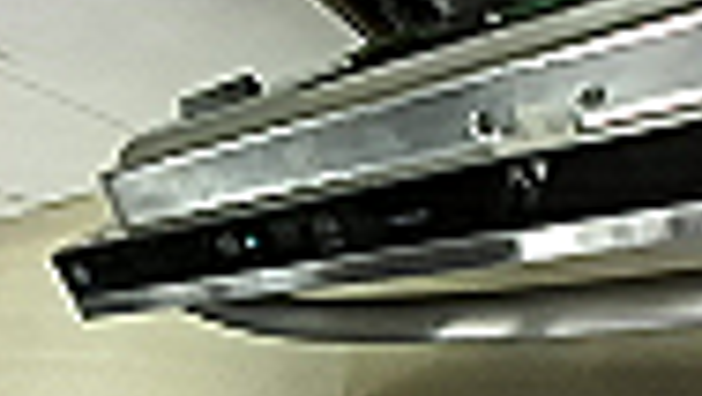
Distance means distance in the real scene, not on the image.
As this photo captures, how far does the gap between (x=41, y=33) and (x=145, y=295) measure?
24.76 inches

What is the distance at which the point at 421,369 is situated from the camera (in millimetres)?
1002

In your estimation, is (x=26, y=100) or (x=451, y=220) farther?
(x=26, y=100)

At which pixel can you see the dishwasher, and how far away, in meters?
[578, 168], 0.253 meters

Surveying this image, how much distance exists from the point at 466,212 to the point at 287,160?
0.307 feet

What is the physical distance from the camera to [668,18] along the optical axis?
22.7cm

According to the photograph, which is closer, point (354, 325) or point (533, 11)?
point (533, 11)

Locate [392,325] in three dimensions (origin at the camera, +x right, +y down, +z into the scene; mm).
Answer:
(23, 71, 373)

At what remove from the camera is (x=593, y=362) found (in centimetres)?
86.0

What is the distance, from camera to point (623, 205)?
0.823 ft

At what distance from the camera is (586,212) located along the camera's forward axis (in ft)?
0.850

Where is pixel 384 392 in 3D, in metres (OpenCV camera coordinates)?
(0.053, 0.301, 1.027)

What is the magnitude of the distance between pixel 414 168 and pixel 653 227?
0.332 ft

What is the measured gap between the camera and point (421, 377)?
999 millimetres

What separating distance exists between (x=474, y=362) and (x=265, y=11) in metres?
0.552

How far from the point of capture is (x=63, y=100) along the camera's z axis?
108.9 cm

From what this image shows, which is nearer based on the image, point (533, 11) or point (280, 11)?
point (533, 11)

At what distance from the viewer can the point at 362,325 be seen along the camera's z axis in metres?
0.386
